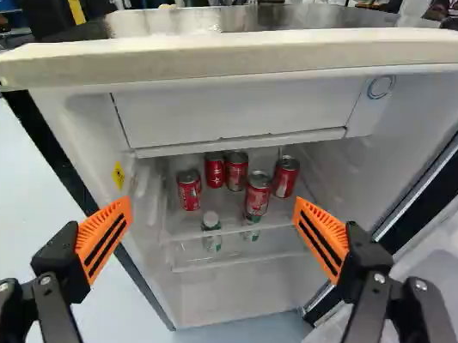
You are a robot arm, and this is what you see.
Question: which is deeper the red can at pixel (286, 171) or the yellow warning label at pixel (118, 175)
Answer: The red can is further.

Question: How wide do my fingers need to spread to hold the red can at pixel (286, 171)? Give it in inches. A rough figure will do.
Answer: Close to 2 inches.

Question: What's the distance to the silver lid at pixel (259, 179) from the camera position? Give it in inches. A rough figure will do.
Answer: Maybe 18 inches.

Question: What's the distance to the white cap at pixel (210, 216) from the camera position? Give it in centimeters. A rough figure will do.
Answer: About 52 centimeters.

